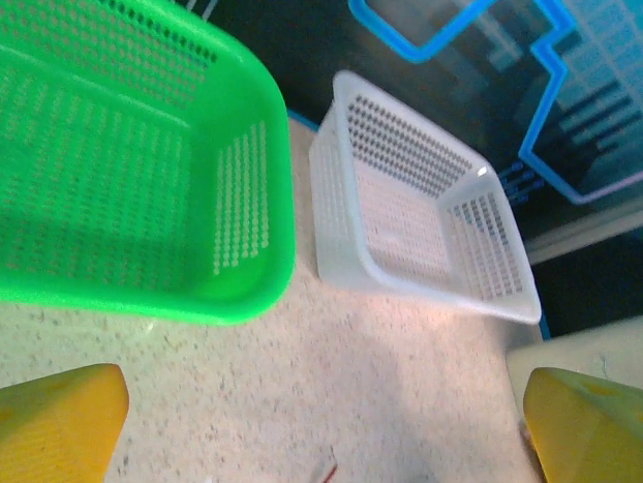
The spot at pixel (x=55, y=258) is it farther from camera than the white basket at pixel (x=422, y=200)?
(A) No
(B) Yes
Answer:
(A) No
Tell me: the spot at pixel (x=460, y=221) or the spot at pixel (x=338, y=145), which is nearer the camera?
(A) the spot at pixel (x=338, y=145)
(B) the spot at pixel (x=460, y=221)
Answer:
(A) the spot at pixel (x=338, y=145)
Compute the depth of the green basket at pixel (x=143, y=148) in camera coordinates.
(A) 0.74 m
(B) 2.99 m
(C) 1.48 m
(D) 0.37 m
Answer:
(D) 0.37 m
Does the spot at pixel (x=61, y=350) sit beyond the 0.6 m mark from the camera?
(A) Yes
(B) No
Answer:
(B) No
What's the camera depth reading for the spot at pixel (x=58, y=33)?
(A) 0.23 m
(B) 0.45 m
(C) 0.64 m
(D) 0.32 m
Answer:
(D) 0.32 m
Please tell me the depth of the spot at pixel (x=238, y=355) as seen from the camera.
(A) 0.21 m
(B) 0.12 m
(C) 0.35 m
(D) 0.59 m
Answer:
(C) 0.35 m
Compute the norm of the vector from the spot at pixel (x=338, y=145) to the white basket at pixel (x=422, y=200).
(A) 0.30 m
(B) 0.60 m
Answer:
(A) 0.30 m
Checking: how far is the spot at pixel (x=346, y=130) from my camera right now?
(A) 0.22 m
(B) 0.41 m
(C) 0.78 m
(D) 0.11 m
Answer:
(B) 0.41 m
